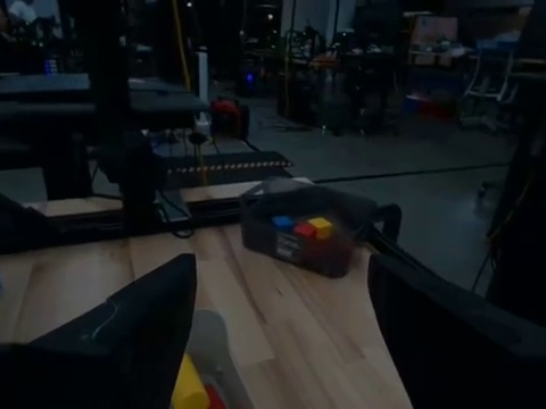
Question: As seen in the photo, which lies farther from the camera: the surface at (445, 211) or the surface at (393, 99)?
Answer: The surface at (393, 99) is the farther one.

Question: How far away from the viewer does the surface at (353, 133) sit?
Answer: About 4.94 m from the camera.

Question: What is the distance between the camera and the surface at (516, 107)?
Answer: Estimated at 4.95 m.

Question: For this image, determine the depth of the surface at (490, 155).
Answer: 4.40 m or so.

